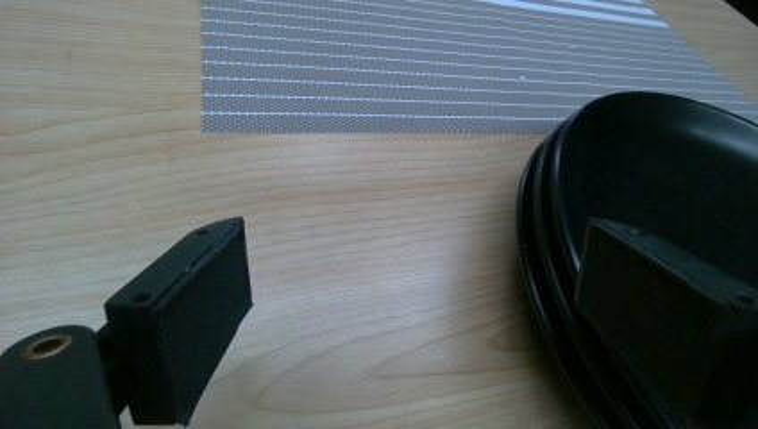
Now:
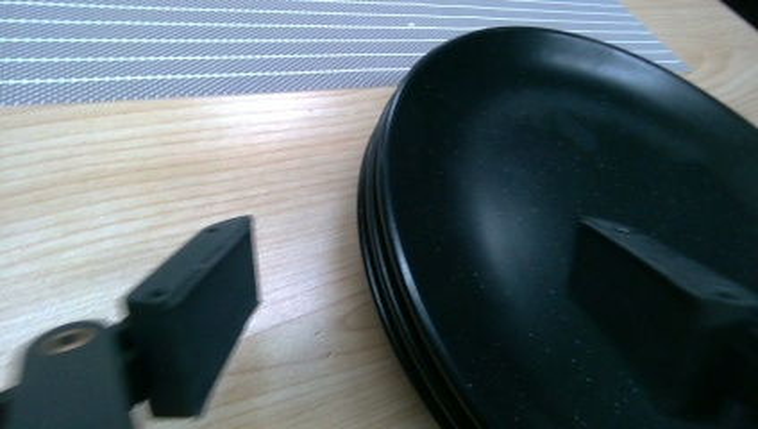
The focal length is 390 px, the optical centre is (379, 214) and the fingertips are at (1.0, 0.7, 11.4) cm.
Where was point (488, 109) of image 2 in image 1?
[619, 165]
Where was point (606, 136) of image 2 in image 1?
[724, 196]
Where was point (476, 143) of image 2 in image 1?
[611, 195]
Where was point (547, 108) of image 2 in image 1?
[669, 167]
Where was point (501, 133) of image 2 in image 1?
[629, 187]
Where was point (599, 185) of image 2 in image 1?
[722, 240]
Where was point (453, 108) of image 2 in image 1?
[593, 161]
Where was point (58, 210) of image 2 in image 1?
[264, 222]
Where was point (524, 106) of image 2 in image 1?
[648, 164]
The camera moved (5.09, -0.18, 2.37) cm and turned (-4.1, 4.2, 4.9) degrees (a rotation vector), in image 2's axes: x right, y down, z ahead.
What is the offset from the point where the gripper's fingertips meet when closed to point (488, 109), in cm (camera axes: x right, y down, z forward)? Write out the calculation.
Same point in image 1: (619, 165)
Lens distortion: small
With the camera's turn undone = (619, 165) rotated by (4.1, -4.2, -4.9) degrees = (578, 120)
Shift in x = 578 - 488 = 90 px
Pixels from centre = 578 - 379 = 199 px
Depth = (focal length * move right - pixels from centre * move ahead) / shift = (390 * 5.09 - 199 * 2.37) / 90 = (1985.1 - 471.63) / 90 = 1513.47 / 90 = 16.8 cm
Right of the camera = (x - centre x) * depth / focal length = (488 - 379) * 16.8 / 390 = 4.7 cm
Down from the camera = (y - centre y) * depth / focal length = (109 - 214) * 16.8 / 390 = -4.5 cm
From the fingertips = (right, down, depth) - fingertips = (4.7, -4.5, 16.8) - (1.0, 0.7, 11.4) = (3.7, -5.2, 5.4) cm
If I closed now, would that point be between the fingertips? no
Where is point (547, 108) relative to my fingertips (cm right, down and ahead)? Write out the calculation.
Same point in image 1: (669, 167)
Lens distortion: small
With the camera's turn undone = (669, 167) rotated by (4.1, -4.2, -4.9) degrees = (624, 119)
Shift in x = 624 - 547 = 77 px
Pixels from centre = 624 - 379 = 245 px
Depth = (focal length * move right - pixels from centre * move ahead) / shift = (390 * 5.09 - 245 * 2.37) / 77 = (1985.1 - 580.65) / 77 = 1404.45 / 77 = 18.2 cm
Right of the camera: about 8.0 cm
Down from the camera: about -5.1 cm
From the fingertips = (right, down, depth) - fingertips = (8.0, -5.1, 18.2) - (1.0, 0.7, 11.4) = (7.0, -5.8, 6.8) cm
If I closed now, would that point be between the fingertips? no
